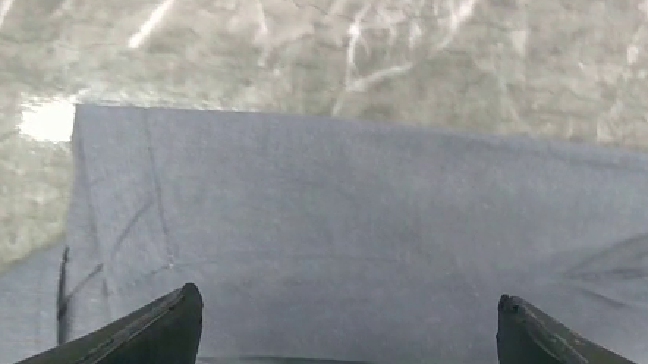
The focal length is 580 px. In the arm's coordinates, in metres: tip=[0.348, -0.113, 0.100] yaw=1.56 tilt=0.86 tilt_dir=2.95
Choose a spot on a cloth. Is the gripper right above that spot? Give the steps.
Cloth: at (351, 251)
Going straight down, the gripper lands at: (316, 275)
Offset right in the image ≈ 0.015 m
Offset up in the image ≈ 0.008 m
Image right, in the arm's axes = (cos(yaw), sin(yaw)) = (cos(1.56), sin(1.56)) = (0.011, 1.000)
Image up, in the arm's axes = (-sin(yaw), cos(yaw)) = (-1.000, 0.011)
Move = offset right · image right + offset up · image up = 0.015 · (0.011, 1.000) + 0.008 · (-1.000, 0.011) = (-0.008, 0.015) m
Target = tip + move = (0.348, -0.113) + (-0.008, 0.015) = (0.340, -0.098) m
Length of the move = √((-0.008)² + 0.015²) = 0.017 m
Lined up (within 0.02 m)? 0.017 < 0.02, so yes
